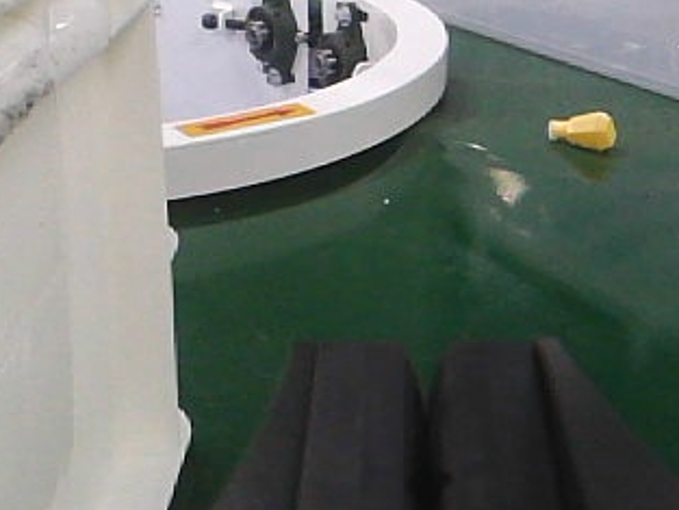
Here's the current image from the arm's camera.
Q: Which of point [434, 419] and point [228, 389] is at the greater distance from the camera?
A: point [228, 389]
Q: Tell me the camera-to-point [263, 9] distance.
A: 101.1 cm
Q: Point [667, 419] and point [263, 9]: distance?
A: 68.7 cm
